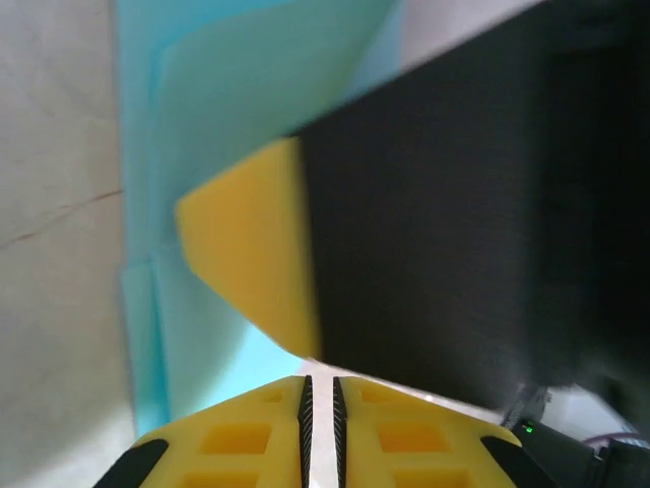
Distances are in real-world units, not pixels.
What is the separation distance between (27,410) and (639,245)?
0.352 feet

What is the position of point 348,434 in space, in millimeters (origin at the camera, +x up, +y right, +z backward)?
(-31, 5, -64)

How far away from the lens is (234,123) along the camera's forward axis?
96mm

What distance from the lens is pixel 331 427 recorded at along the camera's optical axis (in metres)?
0.157

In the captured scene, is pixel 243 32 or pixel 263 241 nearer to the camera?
pixel 263 241

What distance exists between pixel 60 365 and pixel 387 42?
127 mm

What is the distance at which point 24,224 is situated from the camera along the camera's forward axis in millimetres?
70

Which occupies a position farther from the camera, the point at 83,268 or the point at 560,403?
the point at 560,403

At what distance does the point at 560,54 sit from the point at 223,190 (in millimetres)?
52

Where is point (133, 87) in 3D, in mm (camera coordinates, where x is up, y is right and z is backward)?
(31, -37, -78)

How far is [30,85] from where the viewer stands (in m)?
0.066

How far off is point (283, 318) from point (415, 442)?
33 millimetres

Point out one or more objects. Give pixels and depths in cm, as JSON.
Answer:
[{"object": "tabletop", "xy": [61, 254], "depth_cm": 7.5}, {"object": "folded turquoise paper", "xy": [243, 90], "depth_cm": 9.6}]

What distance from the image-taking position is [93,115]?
0.074m

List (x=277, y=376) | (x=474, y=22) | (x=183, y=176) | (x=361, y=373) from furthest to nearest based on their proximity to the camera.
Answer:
(x=474, y=22) → (x=277, y=376) → (x=183, y=176) → (x=361, y=373)

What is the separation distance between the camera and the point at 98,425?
0.088 meters

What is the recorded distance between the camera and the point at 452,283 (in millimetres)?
55

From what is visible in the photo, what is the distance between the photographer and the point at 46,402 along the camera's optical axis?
0.259 feet
